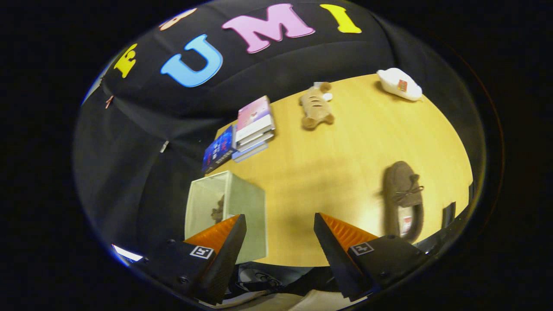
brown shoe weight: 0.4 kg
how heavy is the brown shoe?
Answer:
0.4 kg
Find the depth of the pale fabric storage box at pixel (242, 207).
Answer:
32.5 centimetres.
How much distance separates the camera from the brown plush toy at pixel (316, 108)?
Answer:
44.7 centimetres.
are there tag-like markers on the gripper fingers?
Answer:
Yes, one on each
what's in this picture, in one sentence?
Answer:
A fisheye view past two gripper fingers of a wooden table holding a shoe, a plush-looking tan item, some books and an open bin, with colorful letters on a dark backdrop behind it.
In this photo, does the wooden table at pixel (337, 164) lie less than 20 centimetres from the point the shot was taken from? (Y/N)
Answer:
N.
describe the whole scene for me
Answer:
A light wooden table is seen through a round fisheye lens, with two black and orange gripper fingers reaching in from the bottom. On and around the table are a brown shoe, a white item, a tan plush-looking item, a few books and an open pale bin. Behind it is dark fabric with big colorful letters on it.
